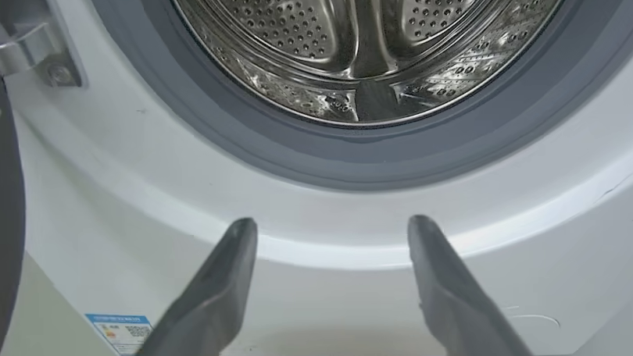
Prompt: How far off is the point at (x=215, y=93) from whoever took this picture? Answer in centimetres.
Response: 28.7 centimetres from the camera.

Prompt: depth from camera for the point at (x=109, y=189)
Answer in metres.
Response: Roughly 0.303 metres.

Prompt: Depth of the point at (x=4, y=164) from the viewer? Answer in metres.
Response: Roughly 0.225 metres from the viewpoint.

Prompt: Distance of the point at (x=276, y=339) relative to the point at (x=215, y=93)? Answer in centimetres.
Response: Estimated: 30.4 centimetres.

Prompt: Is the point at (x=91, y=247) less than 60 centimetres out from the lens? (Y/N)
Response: Y

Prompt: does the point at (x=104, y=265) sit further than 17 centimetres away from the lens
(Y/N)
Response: Y

